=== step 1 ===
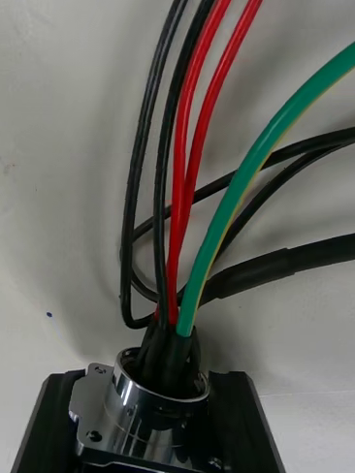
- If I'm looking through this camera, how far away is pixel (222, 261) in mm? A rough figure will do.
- 96 mm.
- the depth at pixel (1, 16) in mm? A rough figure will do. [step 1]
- 78 mm.
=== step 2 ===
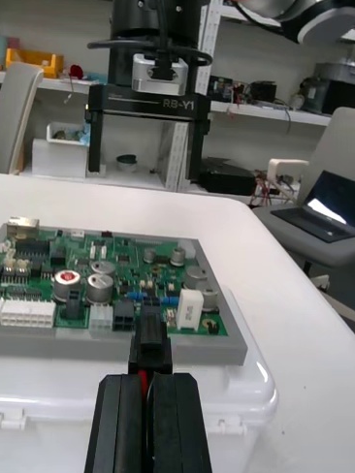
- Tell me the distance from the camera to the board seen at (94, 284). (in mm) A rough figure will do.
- That's 260 mm.
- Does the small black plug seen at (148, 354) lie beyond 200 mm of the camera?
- No
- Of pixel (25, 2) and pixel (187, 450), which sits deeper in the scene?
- That would be pixel (25, 2).
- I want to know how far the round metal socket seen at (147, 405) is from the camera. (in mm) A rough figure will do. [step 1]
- The camera is 89 mm from the round metal socket seen at (147, 405).
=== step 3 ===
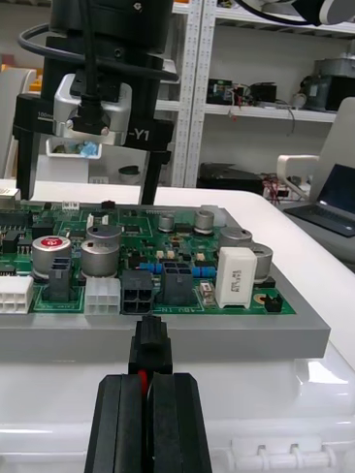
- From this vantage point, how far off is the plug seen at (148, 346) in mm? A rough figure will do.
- 119 mm or so.
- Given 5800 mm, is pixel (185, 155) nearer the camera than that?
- Yes
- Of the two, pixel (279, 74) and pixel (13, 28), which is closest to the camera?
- Pixel (13, 28).
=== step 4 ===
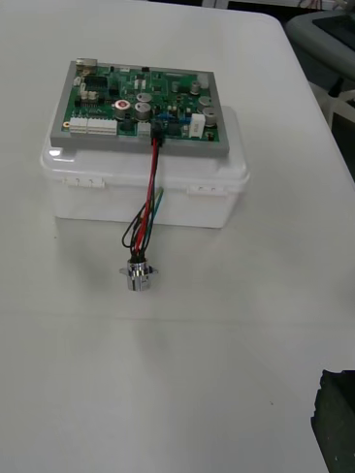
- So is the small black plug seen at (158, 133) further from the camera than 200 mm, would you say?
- Yes
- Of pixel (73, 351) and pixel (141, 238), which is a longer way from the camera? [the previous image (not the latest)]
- I think pixel (141, 238).
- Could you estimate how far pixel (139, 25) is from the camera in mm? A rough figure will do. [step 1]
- It's about 74 mm away.
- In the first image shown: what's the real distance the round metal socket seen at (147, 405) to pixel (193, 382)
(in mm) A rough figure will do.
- 14 mm
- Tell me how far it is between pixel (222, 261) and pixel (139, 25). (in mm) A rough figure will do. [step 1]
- Looks like 57 mm.
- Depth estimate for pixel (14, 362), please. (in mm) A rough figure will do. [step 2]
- About 240 mm from the camera.
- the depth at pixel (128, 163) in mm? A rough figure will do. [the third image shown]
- About 2783 mm.
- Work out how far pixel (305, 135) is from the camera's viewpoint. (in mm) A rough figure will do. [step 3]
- That's 2907 mm.
